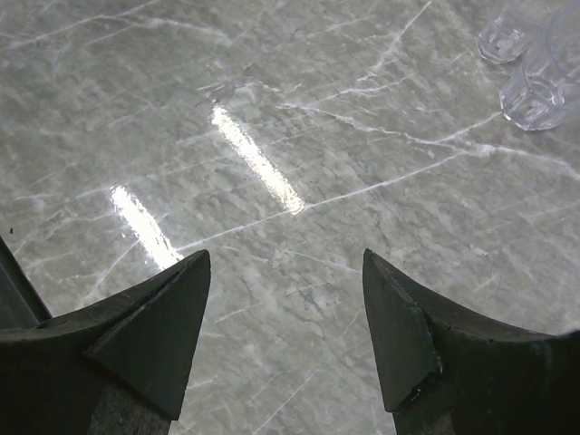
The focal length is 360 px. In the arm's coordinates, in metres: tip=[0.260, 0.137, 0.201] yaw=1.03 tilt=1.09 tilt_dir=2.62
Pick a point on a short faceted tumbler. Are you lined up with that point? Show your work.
Short faceted tumbler: pixel (540, 97)
Going straight down, the gripper lands at: (300, 278)
Error right in the picture ≈ 0.226 m
Error up in the picture ≈ 0.167 m
Picture right, in the arm's axes = (cos(yaw), sin(yaw)) = (cos(1.03), sin(1.03)) = (0.515, 0.857)
Picture up, in the arm's axes = (-sin(yaw), cos(yaw)) = (-0.857, 0.515)
Move = error right × picture right + error up × picture up = 0.226 × (0.515, 0.857) + 0.167 × (-0.857, 0.515) = (-0.027, 0.280) m
New position = tip + move = (0.260, 0.137) + (-0.027, 0.280) = (0.233, 0.417) m
Distance to move = √((-0.027)² + 0.280²) = 0.281 m
Lined up (within 0.02 m)? 0.281 ≥ 0.02, so no
